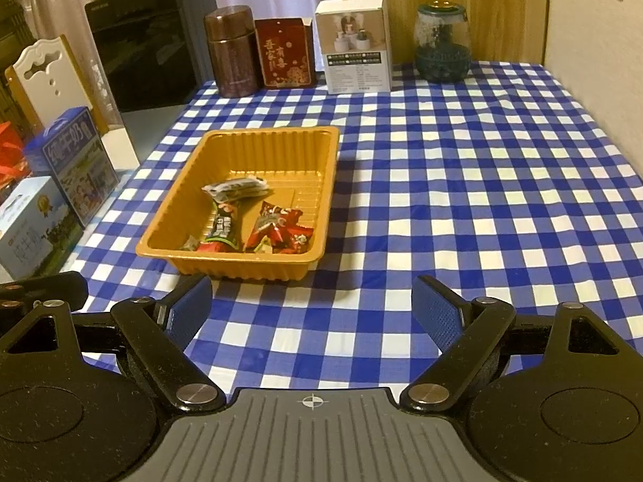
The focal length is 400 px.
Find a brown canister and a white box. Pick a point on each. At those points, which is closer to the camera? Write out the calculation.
Brown canister: pixel (232, 39), depth ≈ 80.2 cm
White box: pixel (352, 27), depth ≈ 72.7 cm
Comparison: 72.7 < 80.2
Closer to the camera: white box
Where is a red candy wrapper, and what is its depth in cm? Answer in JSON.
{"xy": [276, 233], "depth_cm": 46.7}
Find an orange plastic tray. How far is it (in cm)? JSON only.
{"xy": [296, 159], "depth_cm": 61.0}
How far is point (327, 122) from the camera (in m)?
0.730
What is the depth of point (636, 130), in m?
0.479
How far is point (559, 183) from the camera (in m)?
0.501
